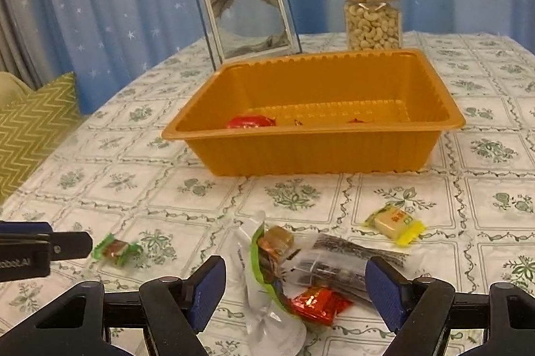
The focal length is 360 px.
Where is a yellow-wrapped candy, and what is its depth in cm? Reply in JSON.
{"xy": [395, 225], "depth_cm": 25.7}
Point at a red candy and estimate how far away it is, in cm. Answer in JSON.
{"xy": [320, 305], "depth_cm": 19.7}
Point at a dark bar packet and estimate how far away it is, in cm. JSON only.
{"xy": [334, 261], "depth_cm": 22.2}
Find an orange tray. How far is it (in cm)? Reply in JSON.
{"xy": [315, 153], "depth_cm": 31.6}
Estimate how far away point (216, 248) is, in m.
0.276
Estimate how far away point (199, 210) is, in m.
0.318
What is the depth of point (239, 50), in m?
0.602
